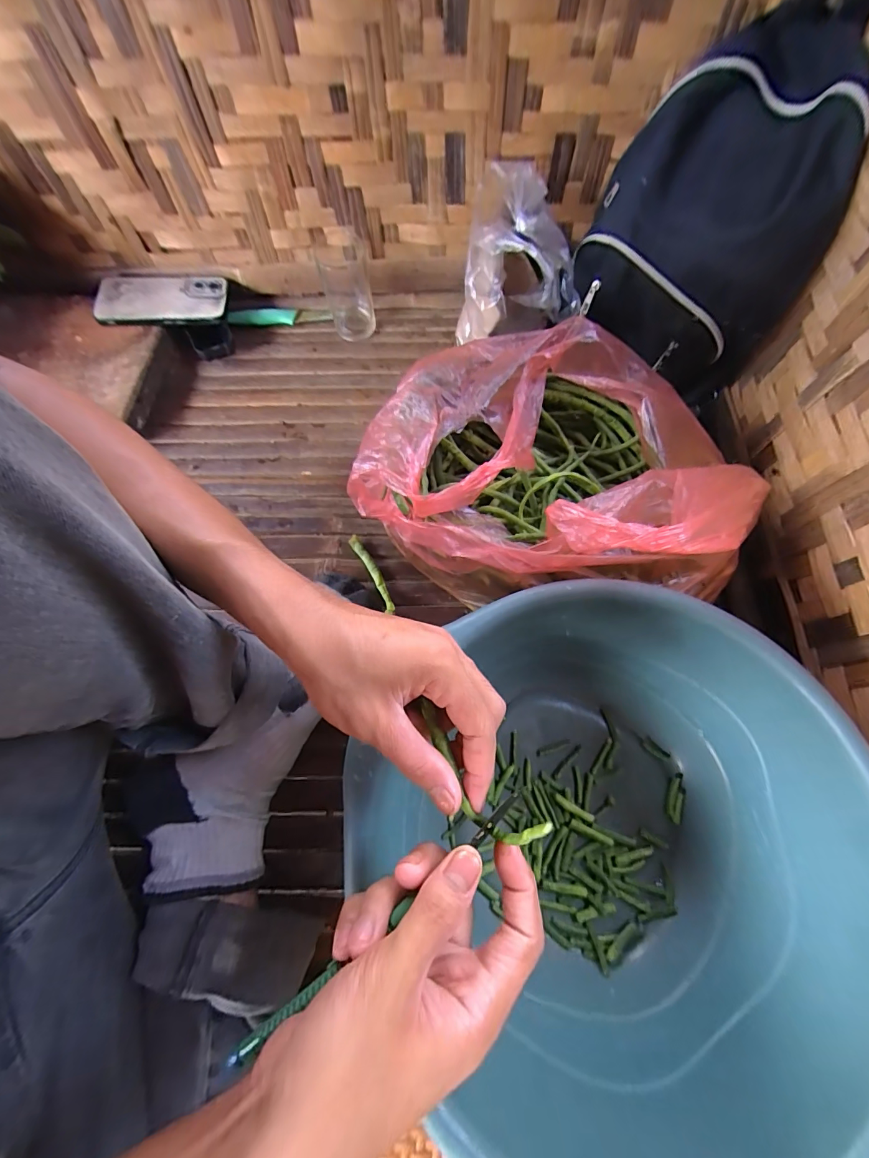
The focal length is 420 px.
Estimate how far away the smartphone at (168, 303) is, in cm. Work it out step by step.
Edges: (94, 299), (226, 301)
Actual size parallel to the image plane ≈ 17.8 cm
Apparent size = sqrt((226 - 94)^2 + (301 - 299)^2) = 132 px
Distance from the camera = focal length * actual size / apparent size = 420 * 17.8 / 132 = 56.6 cm
